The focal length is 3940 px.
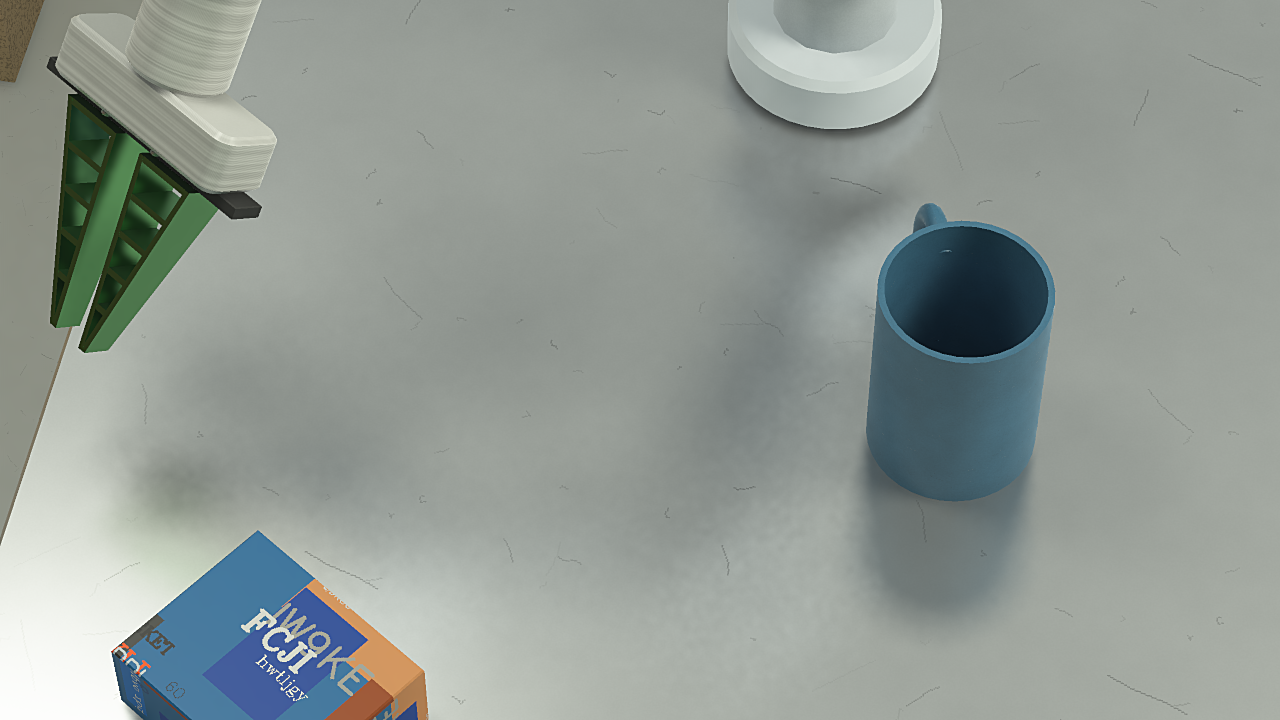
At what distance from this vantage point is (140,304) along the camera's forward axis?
1.715 m

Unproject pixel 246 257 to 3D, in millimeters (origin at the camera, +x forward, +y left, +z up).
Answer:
(1861, 186, 48)

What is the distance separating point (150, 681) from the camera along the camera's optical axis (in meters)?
1.676

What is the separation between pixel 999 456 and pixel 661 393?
163mm

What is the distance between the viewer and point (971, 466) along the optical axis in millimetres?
1758

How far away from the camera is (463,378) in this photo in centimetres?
182.0

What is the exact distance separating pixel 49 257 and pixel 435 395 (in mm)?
1094

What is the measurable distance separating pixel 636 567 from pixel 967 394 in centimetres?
17.0

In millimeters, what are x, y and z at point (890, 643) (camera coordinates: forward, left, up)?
(1736, -110, -125)

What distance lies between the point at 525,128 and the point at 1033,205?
24.8 centimetres

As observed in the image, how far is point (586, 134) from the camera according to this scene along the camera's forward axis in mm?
1904

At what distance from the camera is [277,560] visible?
1712 millimetres

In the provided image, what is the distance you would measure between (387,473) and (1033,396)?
11.59 inches

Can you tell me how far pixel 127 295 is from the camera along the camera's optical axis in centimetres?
170.2

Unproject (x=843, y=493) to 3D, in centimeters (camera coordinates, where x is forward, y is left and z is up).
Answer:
(178.3, -9.2, -6.0)

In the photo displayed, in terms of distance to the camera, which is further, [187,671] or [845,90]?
[845,90]

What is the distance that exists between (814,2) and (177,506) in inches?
15.10

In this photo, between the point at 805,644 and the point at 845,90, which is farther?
the point at 845,90

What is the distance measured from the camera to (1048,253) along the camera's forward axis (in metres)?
1.862

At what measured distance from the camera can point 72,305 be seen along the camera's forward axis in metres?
1.731
